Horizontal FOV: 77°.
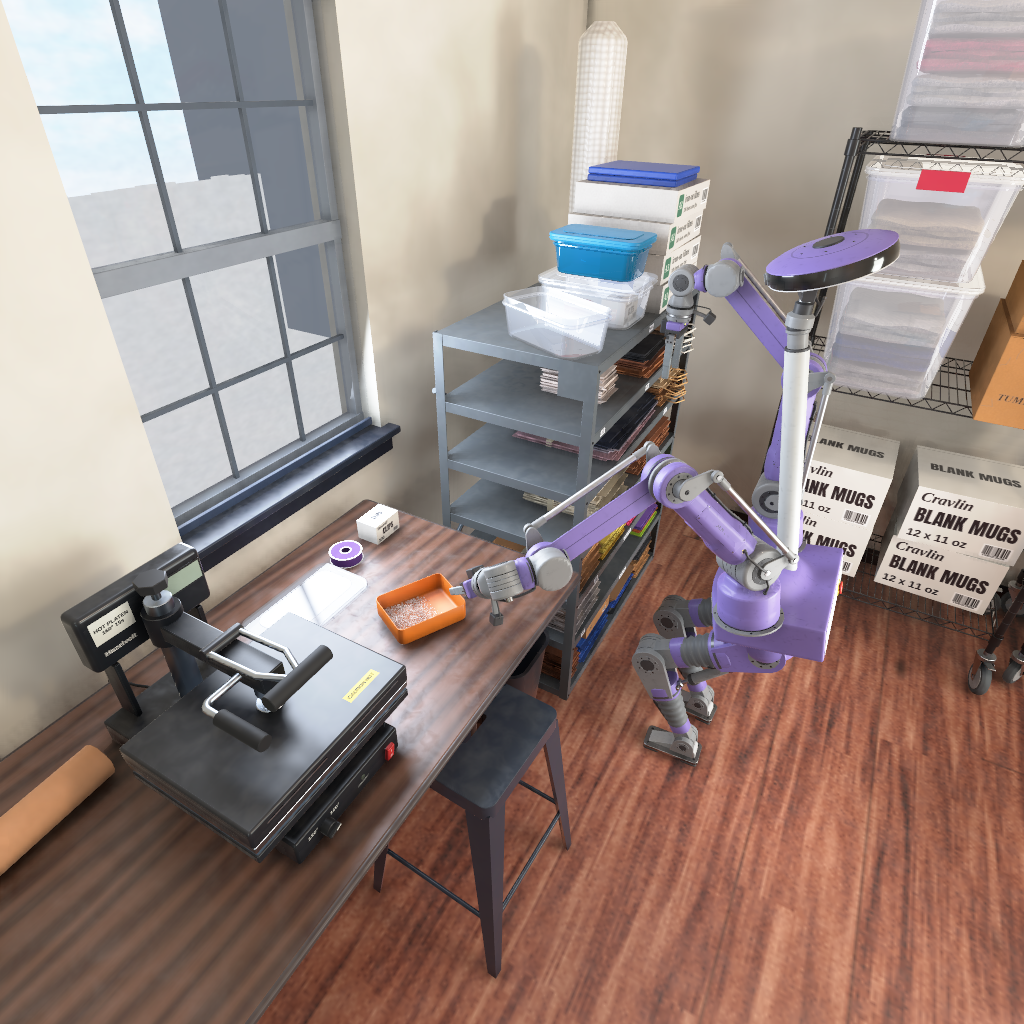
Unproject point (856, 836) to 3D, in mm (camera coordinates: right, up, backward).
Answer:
(1006, -948, -1889)

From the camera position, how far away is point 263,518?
1667 millimetres

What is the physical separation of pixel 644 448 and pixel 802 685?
1.455m

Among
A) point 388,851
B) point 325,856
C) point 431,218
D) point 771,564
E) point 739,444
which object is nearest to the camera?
point 325,856

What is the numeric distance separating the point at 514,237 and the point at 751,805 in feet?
6.968

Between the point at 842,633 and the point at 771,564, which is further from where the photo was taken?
the point at 842,633

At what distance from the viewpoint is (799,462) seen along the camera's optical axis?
5.060 ft

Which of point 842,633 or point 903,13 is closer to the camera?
point 903,13

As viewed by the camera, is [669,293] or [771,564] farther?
[669,293]

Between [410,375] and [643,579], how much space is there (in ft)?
4.529

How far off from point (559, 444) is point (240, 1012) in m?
1.482

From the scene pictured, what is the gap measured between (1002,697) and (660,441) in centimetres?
153.0

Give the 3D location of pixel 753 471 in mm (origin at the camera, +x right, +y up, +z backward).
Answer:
(1131, 190, -3030)

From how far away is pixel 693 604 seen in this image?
2026mm

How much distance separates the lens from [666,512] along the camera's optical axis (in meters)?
3.290

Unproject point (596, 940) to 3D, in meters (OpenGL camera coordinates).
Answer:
(0.216, -1.093, -1.650)

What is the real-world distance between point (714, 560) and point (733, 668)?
4.065 feet

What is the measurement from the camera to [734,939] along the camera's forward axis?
1.657 metres

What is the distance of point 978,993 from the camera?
1.567 metres

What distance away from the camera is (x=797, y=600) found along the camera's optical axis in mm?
1642

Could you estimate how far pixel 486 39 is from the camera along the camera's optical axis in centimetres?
198.1

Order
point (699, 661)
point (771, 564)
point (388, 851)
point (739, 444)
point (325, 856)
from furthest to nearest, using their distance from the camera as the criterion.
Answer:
point (739, 444)
point (699, 661)
point (388, 851)
point (771, 564)
point (325, 856)

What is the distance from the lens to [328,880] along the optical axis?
1.062m
